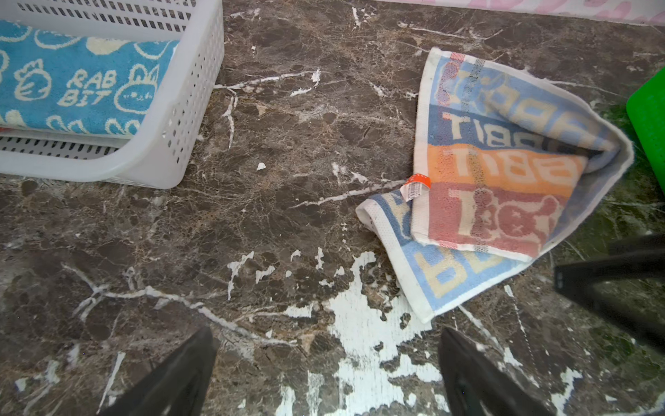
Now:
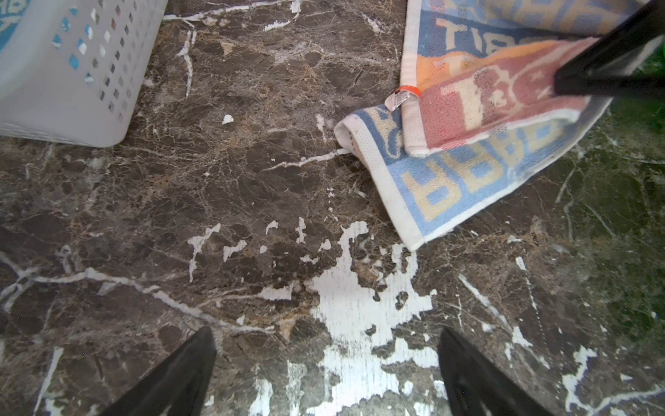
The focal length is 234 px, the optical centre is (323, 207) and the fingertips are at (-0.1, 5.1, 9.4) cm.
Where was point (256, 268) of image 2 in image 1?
[283, 289]
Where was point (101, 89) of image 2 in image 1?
[174, 149]
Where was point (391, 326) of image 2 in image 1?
[396, 344]
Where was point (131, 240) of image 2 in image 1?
[182, 264]
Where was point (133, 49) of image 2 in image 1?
[194, 116]
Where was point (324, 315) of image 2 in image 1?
[339, 331]
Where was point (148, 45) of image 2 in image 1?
[202, 111]
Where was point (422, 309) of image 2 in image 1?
[423, 329]
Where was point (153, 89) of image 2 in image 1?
[203, 142]
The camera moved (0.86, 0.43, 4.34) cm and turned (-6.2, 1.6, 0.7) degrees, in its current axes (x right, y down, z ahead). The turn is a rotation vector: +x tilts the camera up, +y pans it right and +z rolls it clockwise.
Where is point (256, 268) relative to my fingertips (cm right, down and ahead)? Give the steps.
Same point in image 1: (283, 289)
Lens distortion: small
With the camera's turn undone = (283, 289) rotated by (6.2, -1.6, -0.7) degrees = (278, 262)
Parallax in x = 278 - 256 = 22 px
Pixels from centre = 278 - 323 = -45 px
Depth = (focal length * move right - pixels from centre * move ahead) / parallax = (234 * 0.86 - (-45) * 4.34) / 22 = (201.24 - (-195.3)) / 22 = 396.54 / 22 = 18.0 cm
Right of the camera ~ -5.2 cm
Down from the camera ~ 4.3 cm
Offset = (right, down, depth) - fingertips = (-5.2, 4.3, 18.0) - (-0.1, 5.1, 9.4) = (-5.1, -0.8, 8.6) cm
Is that point where the fingertips would close? no
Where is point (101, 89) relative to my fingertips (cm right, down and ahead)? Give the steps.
Same point in image 1: (174, 149)
Lens distortion: small
With the camera's turn undone = (174, 149) rotated by (6.2, -1.6, -0.7) degrees = (158, 122)
Parallax in x = 158 - 101 = 57 px
Pixels from centre = 158 - 323 = -165 px
Depth = (focal length * move right - pixels from centre * move ahead) / parallax = (234 * 0.86 - (-165) * 4.34) / 57 = (201.24 - (-716.1)) / 57 = 917.34 / 57 = 16.1 cm
Right of the camera ~ -15.3 cm
Down from the camera ~ -7.6 cm
Offset = (right, down, depth) - fingertips = (-15.3, -7.6, 16.1) - (-0.1, 5.1, 9.4) = (-15.2, -12.7, 6.7) cm
Is that point where the fingertips would close? no
